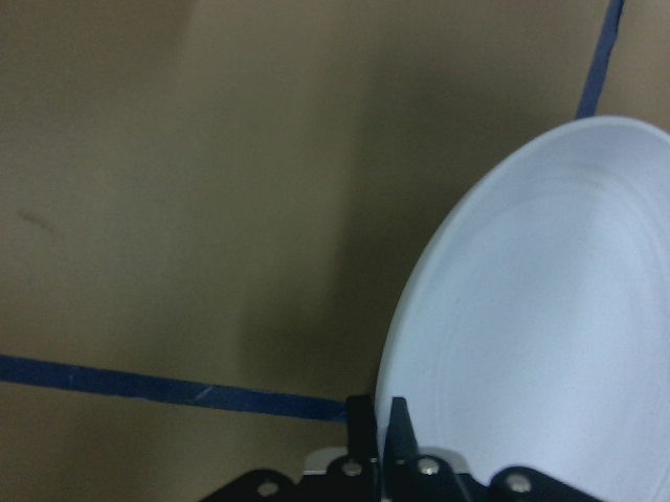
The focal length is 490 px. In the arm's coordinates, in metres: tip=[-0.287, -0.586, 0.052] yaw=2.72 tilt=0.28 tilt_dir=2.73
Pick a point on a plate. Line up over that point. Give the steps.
Plate: at (527, 350)
Spot straight below the gripper: (333, 373)
Gap right in the image ≈ 0.080 m
Gap up in the image ≈ 0.008 m
Image right, in the arm's axes = (cos(yaw), sin(yaw)) = (cos(2.72), sin(2.72)) = (-0.912, 0.409)
Image up, in the arm's axes = (-sin(yaw), cos(yaw)) = (-0.409, -0.912)
Move = gap right * image right + gap up * image up = 0.080 * (-0.912, 0.409) + 0.008 * (-0.409, -0.912) = (-0.076, 0.025) m
New position = tip + move = (-0.287, -0.586) + (-0.076, 0.025) = (-0.363, -0.561) m
Distance to move = sqrt((-0.076)^2 + 0.025^2) = 0.080 m
Already lined up (within 0.02 m)? 0.080 >= 0.02, so no
